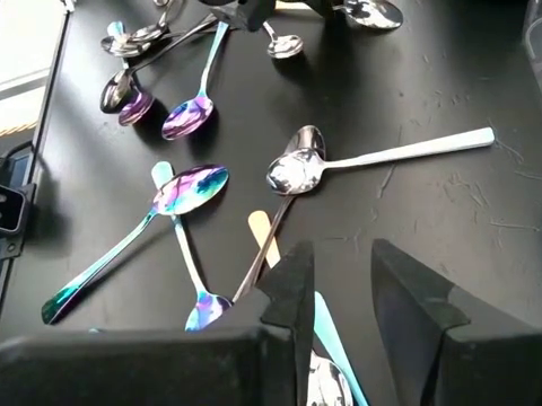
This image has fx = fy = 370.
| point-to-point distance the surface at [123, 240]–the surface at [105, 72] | 23.6 centimetres. |
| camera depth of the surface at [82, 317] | 32.5 centimetres. |
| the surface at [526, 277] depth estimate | 21.6 centimetres. |
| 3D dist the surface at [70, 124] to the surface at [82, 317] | 22.9 centimetres. |
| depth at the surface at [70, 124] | 43.9 centimetres. |
